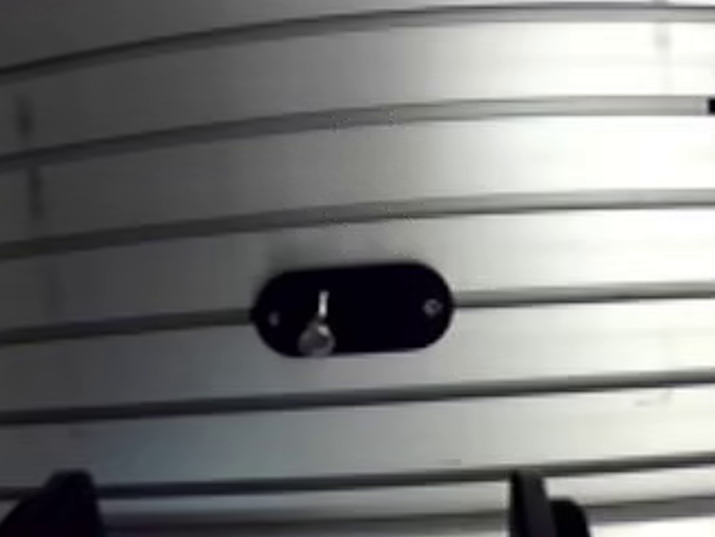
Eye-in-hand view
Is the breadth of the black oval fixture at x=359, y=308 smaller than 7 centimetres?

Yep.

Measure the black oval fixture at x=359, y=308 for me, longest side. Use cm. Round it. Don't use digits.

Eleven centimetres.

